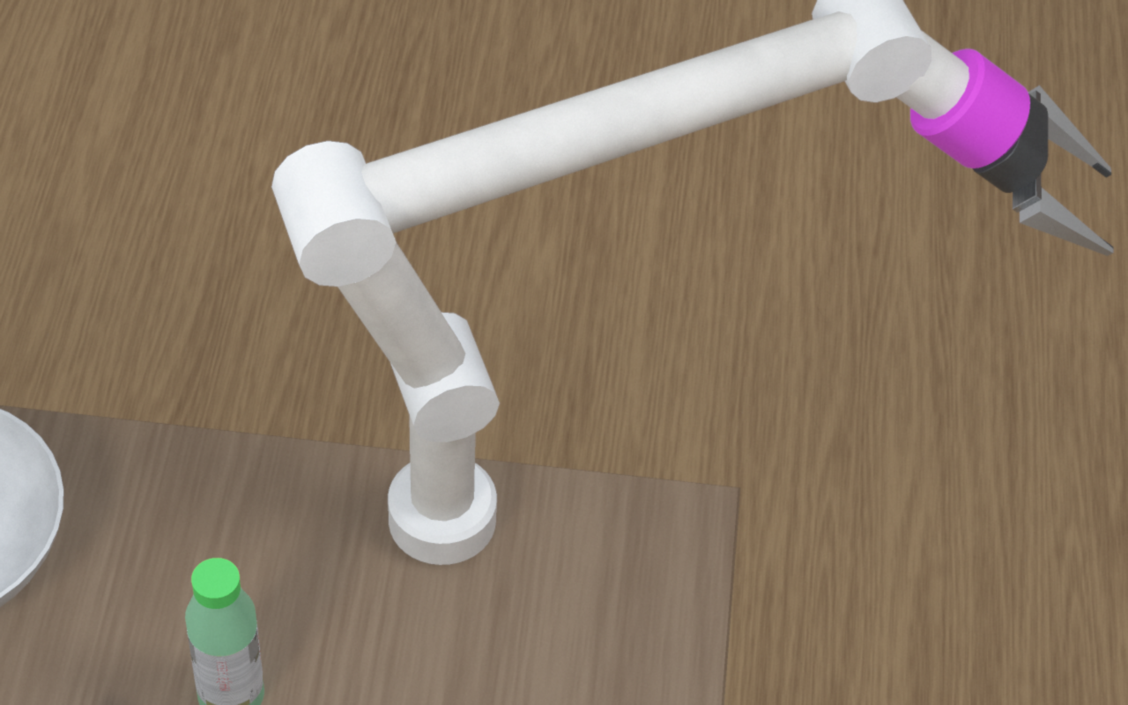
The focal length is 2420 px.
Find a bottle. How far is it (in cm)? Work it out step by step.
Position in the image: (223, 637)
Endpoints: (188, 637), (256, 629)
Span in pixels = √((256 - 188)² + (637 - 629)²) = 68 px
True span ≈ 4.4 cm
Depth = focal length × true span / span in pixels = 2420 × 4.4 / 68 = 156.6 cm
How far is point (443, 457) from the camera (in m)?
1.63
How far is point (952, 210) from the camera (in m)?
3.00
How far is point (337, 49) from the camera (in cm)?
313.4
